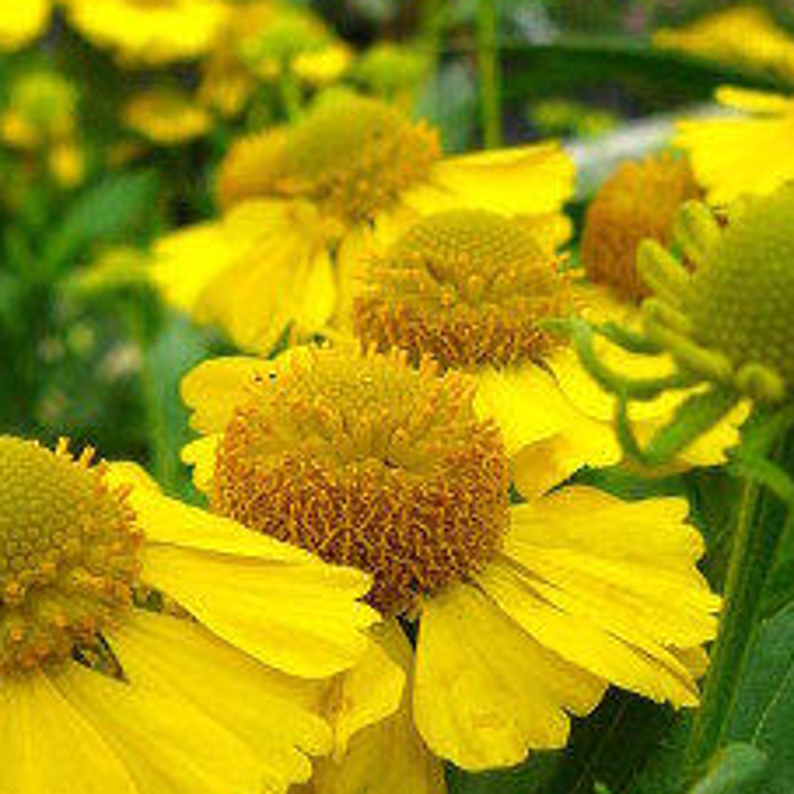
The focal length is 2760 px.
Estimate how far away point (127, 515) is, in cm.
19.7
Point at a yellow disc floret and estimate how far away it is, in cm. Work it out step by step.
Position in the image: (369, 470)
Edges: (232, 417), (505, 526)
Size in the image = √((505 − 232)² + (526 − 417)²) = 294 px
True size ≈ 2.1 cm
Distance from the camera = focal length × true size / size in the image = 2760 × 2.1 / 294 = 19.7 cm
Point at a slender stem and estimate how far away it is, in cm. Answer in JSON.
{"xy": [697, 750], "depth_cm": 18.4}
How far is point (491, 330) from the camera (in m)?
0.221
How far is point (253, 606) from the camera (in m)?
0.189
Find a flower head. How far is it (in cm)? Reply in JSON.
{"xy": [47, 676], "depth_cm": 19.2}
